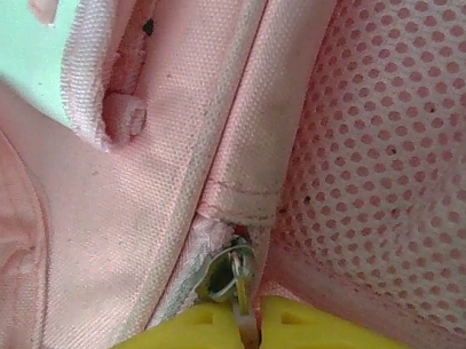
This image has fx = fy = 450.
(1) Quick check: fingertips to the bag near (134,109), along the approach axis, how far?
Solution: About 2.5 cm.
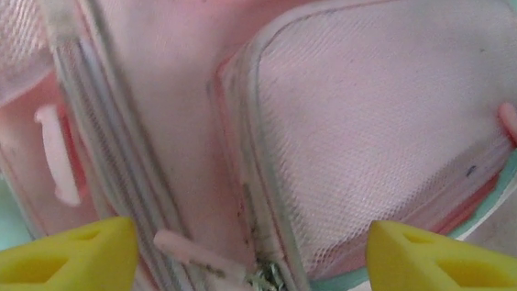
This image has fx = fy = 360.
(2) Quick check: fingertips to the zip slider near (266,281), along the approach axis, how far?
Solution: About 0.6 cm.
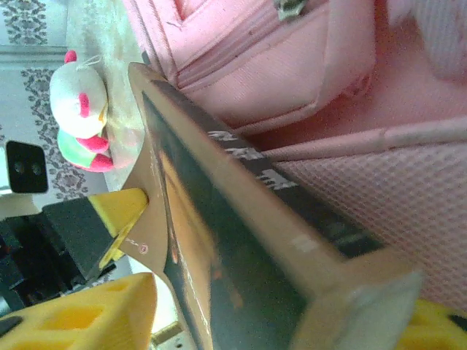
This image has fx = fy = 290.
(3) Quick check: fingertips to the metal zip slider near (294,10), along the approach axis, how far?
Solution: About 2.4 cm.
